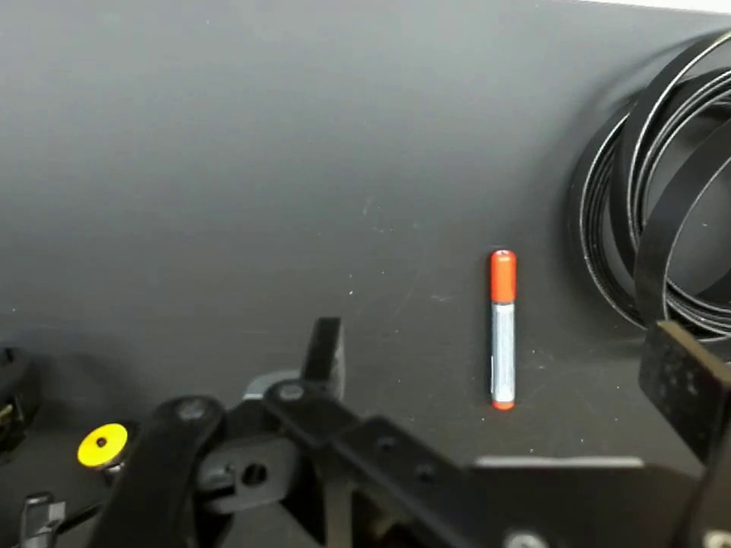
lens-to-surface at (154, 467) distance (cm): 9
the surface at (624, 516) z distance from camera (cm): 8
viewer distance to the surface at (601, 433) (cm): 48
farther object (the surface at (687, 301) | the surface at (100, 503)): surface at (100, 503)
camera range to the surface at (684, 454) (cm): 49
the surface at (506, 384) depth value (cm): 44
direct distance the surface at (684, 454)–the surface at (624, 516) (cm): 50
